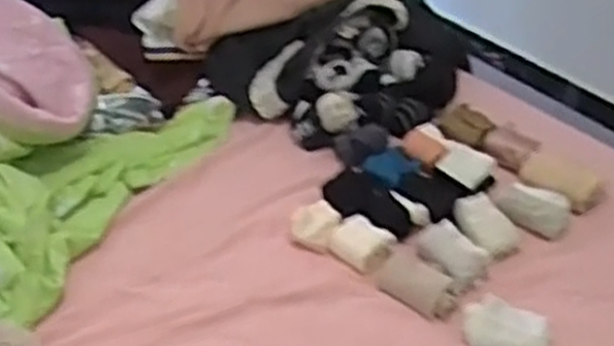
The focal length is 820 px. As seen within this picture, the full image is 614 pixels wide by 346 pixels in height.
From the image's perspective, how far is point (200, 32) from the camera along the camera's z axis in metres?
1.374

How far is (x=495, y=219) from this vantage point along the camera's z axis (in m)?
1.158

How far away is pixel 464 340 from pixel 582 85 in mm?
1572

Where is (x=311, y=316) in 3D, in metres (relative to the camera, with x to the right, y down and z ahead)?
(0.005, 0.187, 1.061)

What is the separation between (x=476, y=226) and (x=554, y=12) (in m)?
1.356

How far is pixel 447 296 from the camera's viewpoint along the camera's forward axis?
1064mm

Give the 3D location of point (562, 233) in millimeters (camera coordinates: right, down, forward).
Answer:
(372, 90, 1211)

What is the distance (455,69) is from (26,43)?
0.748 meters

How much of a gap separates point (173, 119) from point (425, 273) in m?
0.505

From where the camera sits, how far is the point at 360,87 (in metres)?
1.378

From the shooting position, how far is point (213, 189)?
4.103 ft

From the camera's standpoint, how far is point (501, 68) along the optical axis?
8.607 ft

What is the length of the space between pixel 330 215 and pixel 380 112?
0.277m

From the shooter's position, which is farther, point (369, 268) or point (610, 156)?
point (610, 156)

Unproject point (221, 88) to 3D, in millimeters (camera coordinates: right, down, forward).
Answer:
(-149, -146, 1417)

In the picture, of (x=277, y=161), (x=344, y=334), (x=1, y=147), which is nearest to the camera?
(x=344, y=334)

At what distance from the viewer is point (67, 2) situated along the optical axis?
137.4cm

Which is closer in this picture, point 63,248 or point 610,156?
point 63,248

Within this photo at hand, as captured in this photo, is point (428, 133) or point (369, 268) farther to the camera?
point (428, 133)

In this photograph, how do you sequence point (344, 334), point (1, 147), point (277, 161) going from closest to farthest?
point (344, 334), point (1, 147), point (277, 161)

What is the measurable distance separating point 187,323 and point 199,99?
45.6 cm

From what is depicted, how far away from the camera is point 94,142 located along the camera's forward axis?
1.309 metres

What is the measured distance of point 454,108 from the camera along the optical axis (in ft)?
4.564
